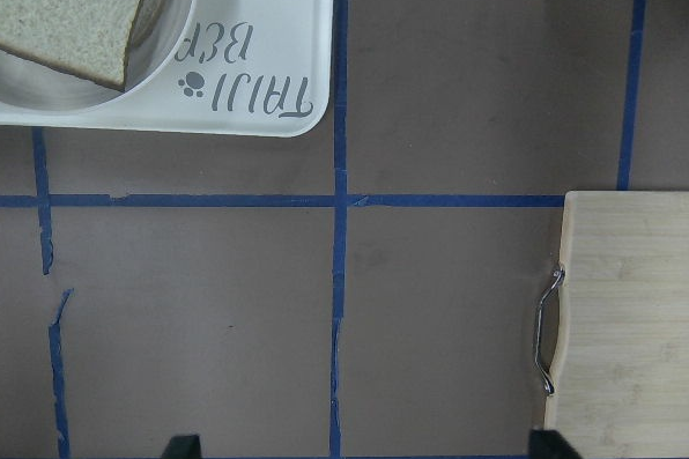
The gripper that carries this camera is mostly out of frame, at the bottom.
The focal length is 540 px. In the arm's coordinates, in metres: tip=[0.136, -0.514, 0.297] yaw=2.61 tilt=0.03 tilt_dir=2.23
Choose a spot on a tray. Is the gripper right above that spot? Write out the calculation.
Tray: pixel (247, 71)
Spot straight below the gripper: (328, 276)
Offset right in the image ≈ -0.060 m
Offset up in the image ≈ 0.168 m
Image right, in the arm's axes = (cos(yaw), sin(yaw)) = (cos(2.61), sin(2.61)) = (-0.862, 0.507)
Image up, in the arm's axes = (-sin(yaw), cos(yaw)) = (-0.507, -0.862)
Move = offset right × image right + offset up × image up = -0.060 × (-0.862, 0.507) + 0.168 × (-0.507, -0.862) = (-0.033, -0.175) m
Goal = tip + move = (0.136, -0.514) + (-0.033, -0.175) = (0.103, -0.689) m
Length of the move = √((-0.033)² + (-0.175)²) = 0.178 m
Lined up (within 0.02 m)? 0.178 ≥ 0.02, so no
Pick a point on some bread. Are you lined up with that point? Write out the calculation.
Bread: pixel (68, 22)
Spot straight below the gripper: (328, 276)
Offset right in the image ≈ -0.178 m
Offset up in the image ≈ 0.194 m
Image right, in the arm's axes = (cos(yaw), sin(yaw)) = (cos(2.61), sin(2.61)) = (-0.862, 0.507)
Image up, in the arm's axes = (-sin(yaw), cos(yaw)) = (-0.507, -0.862)
Move = offset right × image right + offset up × image up = -0.178 × (-0.862, 0.507) + 0.194 × (-0.507, -0.862) = (0.055, -0.257) m
Goal = tip + move = (0.136, -0.514) + (0.055, -0.257) = (0.191, -0.771) m
Length of the move = √(0.055² + (-0.257)²) = 0.263 m
Lined up (within 0.02 m)? 0.263 ≥ 0.02, so no
